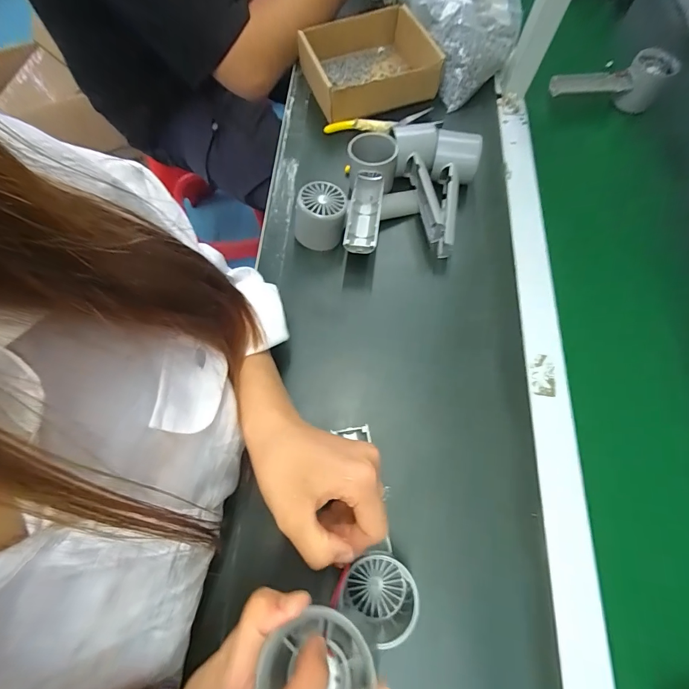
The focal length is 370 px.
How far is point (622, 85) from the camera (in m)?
0.498
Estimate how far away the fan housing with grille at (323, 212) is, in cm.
42.6
